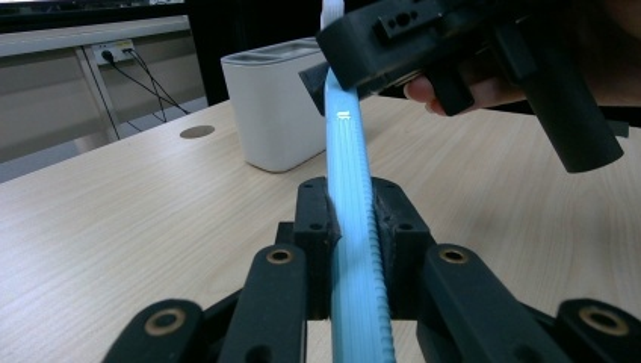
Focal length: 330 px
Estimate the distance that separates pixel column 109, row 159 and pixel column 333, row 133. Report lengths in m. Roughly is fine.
0.40
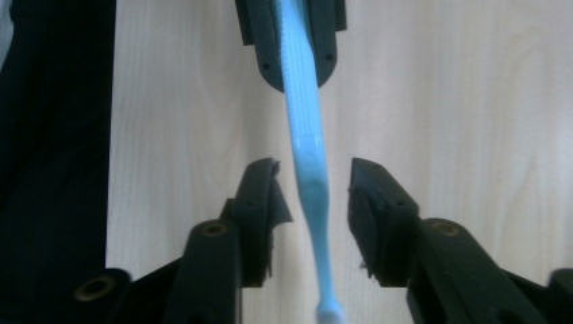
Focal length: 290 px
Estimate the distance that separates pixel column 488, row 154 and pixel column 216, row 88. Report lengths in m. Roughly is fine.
0.17
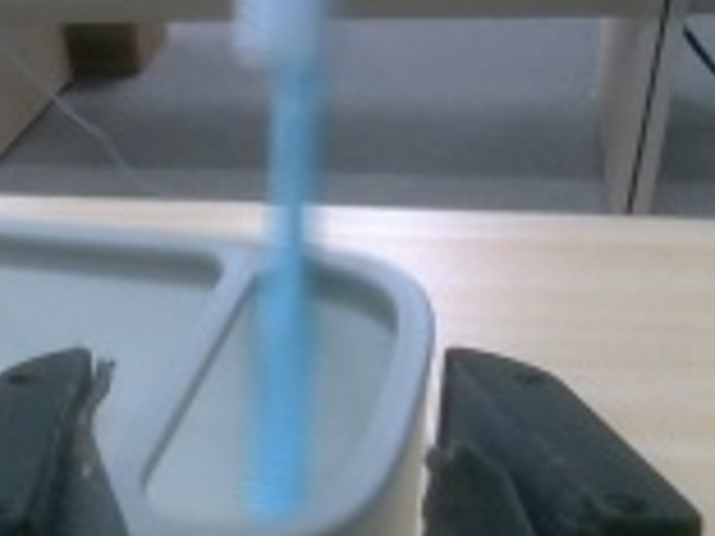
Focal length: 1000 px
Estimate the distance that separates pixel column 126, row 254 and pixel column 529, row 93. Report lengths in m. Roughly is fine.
1.99
